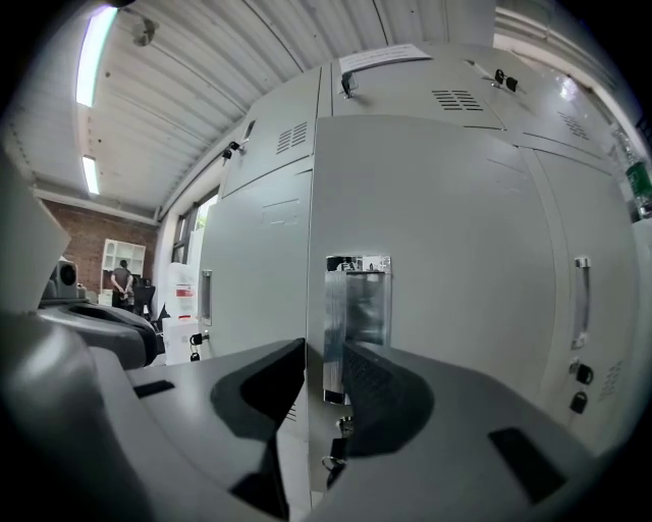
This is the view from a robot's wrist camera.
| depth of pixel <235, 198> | 26.8 cm |
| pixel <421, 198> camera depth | 13.7 cm |
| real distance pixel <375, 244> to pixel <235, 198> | 28.0 cm |
